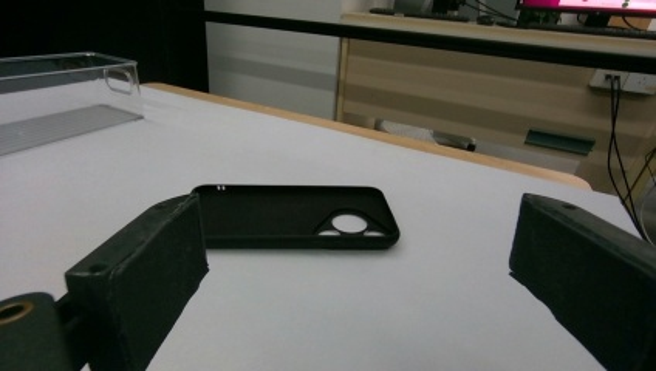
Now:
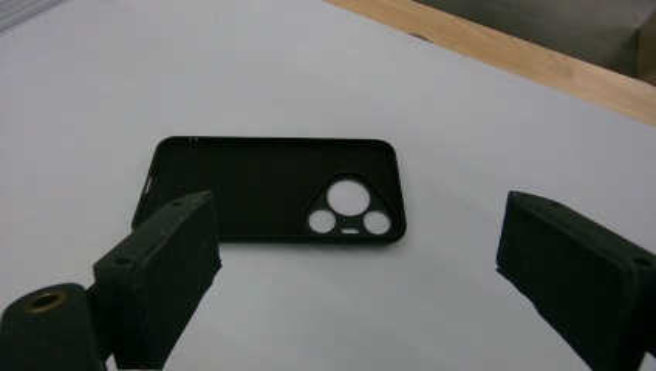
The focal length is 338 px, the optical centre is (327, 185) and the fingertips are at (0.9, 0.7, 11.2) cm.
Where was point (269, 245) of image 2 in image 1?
[284, 250]
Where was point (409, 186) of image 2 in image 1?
[399, 217]
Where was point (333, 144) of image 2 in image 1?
[334, 191]
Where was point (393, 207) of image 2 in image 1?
[387, 226]
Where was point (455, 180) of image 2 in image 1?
[436, 214]
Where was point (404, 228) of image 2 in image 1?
[398, 233]
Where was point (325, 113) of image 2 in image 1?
[325, 177]
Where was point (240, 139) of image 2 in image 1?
[259, 187]
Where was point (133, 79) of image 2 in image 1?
[173, 159]
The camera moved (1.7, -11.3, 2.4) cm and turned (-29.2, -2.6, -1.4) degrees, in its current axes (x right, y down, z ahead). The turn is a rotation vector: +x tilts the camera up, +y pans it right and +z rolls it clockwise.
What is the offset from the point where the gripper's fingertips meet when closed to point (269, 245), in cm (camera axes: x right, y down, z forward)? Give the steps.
In image 1: (284, 250)
Lens distortion: small
With the camera's turn undone = (284, 250) rotated by (29.2, 2.6, 1.4) degrees = (299, 72)
Parallax in y = 72 − 245 = -173 px
Pixels from centre = 72 − 185 = -113 px
Depth = (focal length × move down − pixels from centre × move ahead) / parallax = (338 × (-11.3) − (-113) × 2.4) / (-173) = (-3819.4 − (-271.2)) / (-173) = -3548.2 / (-173) = 20.5 cm
Right of the camera = (x − centre x) × depth / focal length = (269 − 327) × 20.5 / 338 = -3.5 cm
Down from the camera = (y − centre y) × depth / focal length = (245 − 185) × 20.5 / 338 = 3.6 cm
From the fingertips = (right, down, depth) − fingertips = (-3.5, 3.6, 20.5) − (0.9, 0.7, 11.2) = (-4.4, 2.9, 9.3) cm
Between the fingers? no
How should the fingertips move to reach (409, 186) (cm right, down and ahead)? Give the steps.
In image 1: (399, 217)
Lens distortion: small
With the camera's turn undone = (399, 217) rotated by (29.2, 2.6, 1.4) degrees = (424, 38)
Parallax in y = 38 − 186 = -148 px
Pixels from centre = 38 − 185 = -147 px
Depth = (focal length × move down − pixels from centre × move ahead) / parallax = (338 × (-11.3) − (-147) × 2.4) / (-148) = (-3819.4 − (-352.8)) / (-148) = -3466.6 / (-148) = 23.4 cm
Right of the camera = (x − centre x) × depth / focal length = (409 − 327) × 23.4 / 338 = 5.7 cm
Down from the camera = (y − centre y) × depth / focal length = (186 − 185) × 23.4 / 338 = 0.1 cm
From the fingertips = (right, down, depth) − fingertips = (5.7, 0.1, 23.4) − (0.9, 0.7, 11.2) = (4.8, -0.6, 12.2) cm
Between the fingers? no
